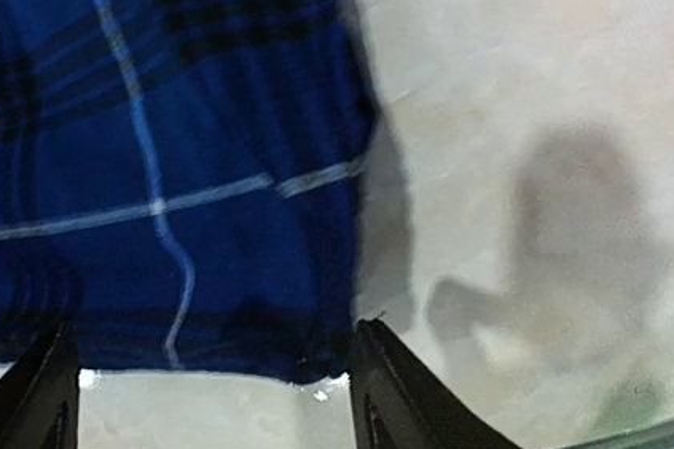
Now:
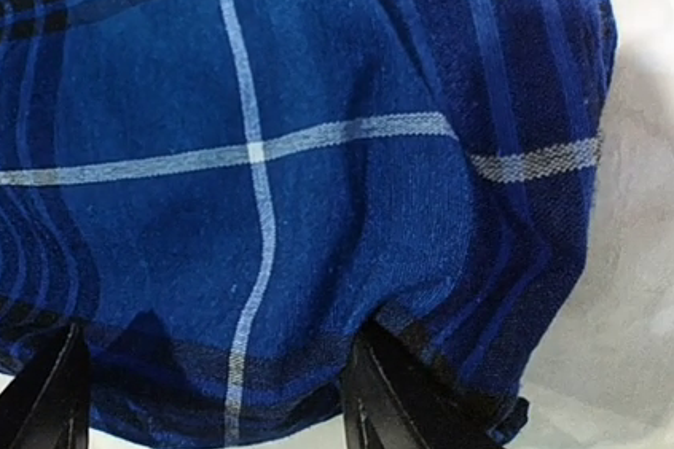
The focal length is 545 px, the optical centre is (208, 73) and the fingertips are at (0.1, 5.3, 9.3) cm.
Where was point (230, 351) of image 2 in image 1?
[176, 314]
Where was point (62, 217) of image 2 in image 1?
[49, 253]
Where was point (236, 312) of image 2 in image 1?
[175, 296]
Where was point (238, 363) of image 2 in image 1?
[180, 320]
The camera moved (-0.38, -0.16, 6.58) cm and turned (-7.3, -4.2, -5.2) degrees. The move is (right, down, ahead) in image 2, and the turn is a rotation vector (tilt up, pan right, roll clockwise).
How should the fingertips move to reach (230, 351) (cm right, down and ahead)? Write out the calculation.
Match in image 1: (176, 314)
Lens distortion: large, but it mostly cancels out here
With the camera's turn undone = (176, 314) rotated by (7.3, 4.2, 5.2) degrees = (199, 233)
Disparity in y = 233 - 351 = -118 px
Pixels from centre = 233 - 73 = 160 px
Depth = (focal length * move down - pixels from centre * move ahead) / disparity = (545 * (-0.16) - 160 * 6.58) / (-118) = (-87.2 - 1052.8) / (-118) = -1140 / (-118) = 9.7 cm
Right of the camera ~ 0.4 cm
Down from the camera ~ 5.4 cm
From the fingertips = (right, down, depth) - fingertips = (0.4, 5.4, 9.7) - (0.1, 5.3, 9.3) = (0.3, 0.1, 0.4) cm
Between the fingers? yes
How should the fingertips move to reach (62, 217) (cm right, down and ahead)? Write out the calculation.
Match in image 1: (49, 253)
Lens distortion: too large to triangulate
Depth by eye ~ 13.3 cm
Right of the camera ~ -3.7 cm
Down from the camera ~ 3.7 cm
From the fingertips = (right, down, depth) - fingertips = (-3.7, 3.7, 13.3) - (0.1, 5.3, 9.3) = (-3.8, -1.6, 4.0) cm
Between the fingers? no
